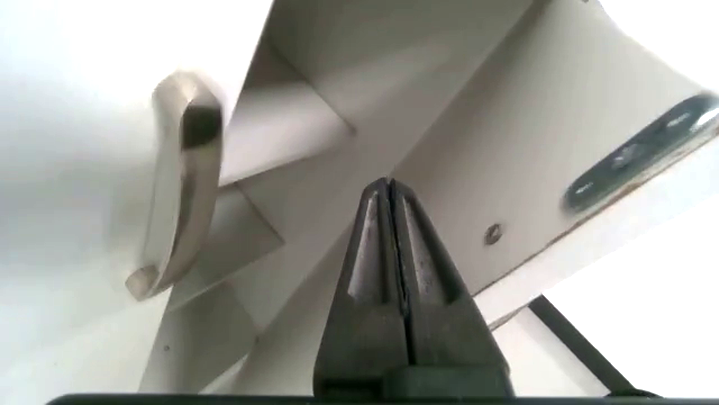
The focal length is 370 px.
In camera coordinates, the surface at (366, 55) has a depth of 13.9 inches.
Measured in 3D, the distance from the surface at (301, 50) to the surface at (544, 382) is 37.1 inches.
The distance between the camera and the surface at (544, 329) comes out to 38.5 inches.
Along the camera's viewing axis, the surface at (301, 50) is 15.1 inches out.
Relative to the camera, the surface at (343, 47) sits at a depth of 14.2 inches.
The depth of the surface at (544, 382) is 35.1 inches.
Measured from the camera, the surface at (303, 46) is 15.0 inches away.
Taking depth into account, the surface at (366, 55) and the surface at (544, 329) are 36.6 inches apart.
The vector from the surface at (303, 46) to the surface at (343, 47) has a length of 1.9 inches.
